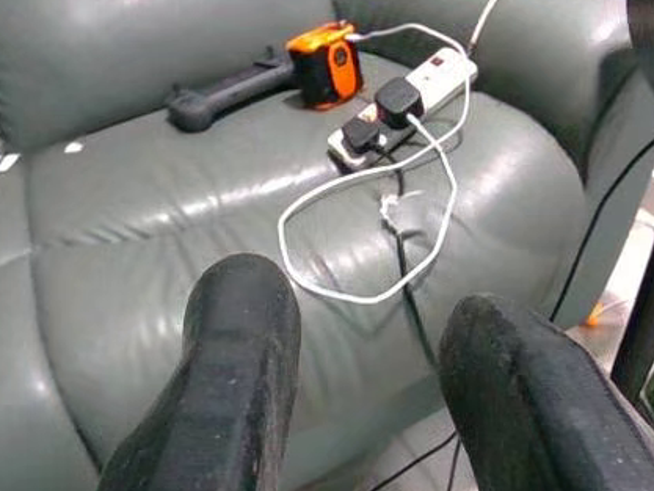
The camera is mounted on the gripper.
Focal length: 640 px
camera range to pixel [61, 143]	90.4 centimetres
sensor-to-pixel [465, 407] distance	8.4 centimetres
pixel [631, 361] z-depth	70.0 centimetres
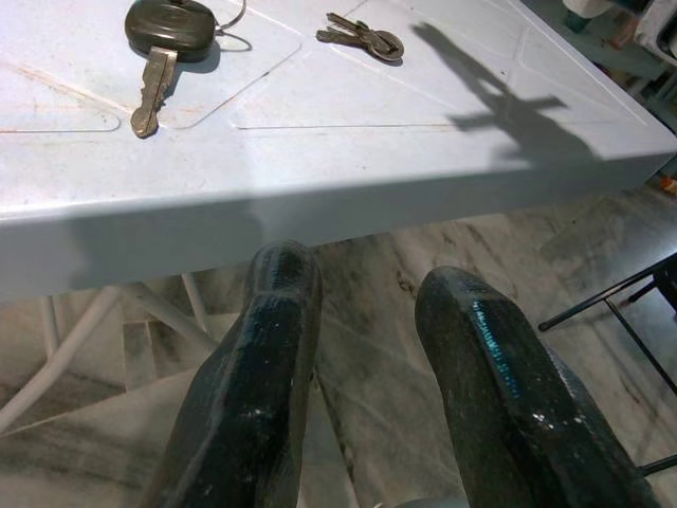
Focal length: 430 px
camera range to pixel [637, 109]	38.7 centimetres
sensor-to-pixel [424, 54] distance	28.9 centimetres
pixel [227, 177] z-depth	15.5 centimetres
